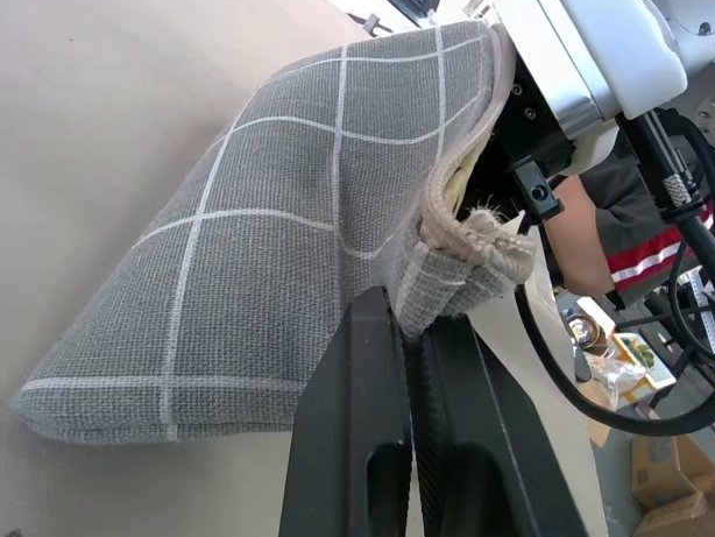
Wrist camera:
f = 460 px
camera to the grey plaid pouch at pixel 274,267 longer than camera to the spot at 133,177? Yes or no?
No

How far does the spot at 92,362 lie from the point of view of this shot (centimeters)? Reply in plain English.
I'd estimate 9.4 centimeters.

how far is it the grey plaid pouch at pixel 274,267 to the spot at 178,18
Give it in centimeters. Reply in plain English.
I'd say 23.2 centimeters.

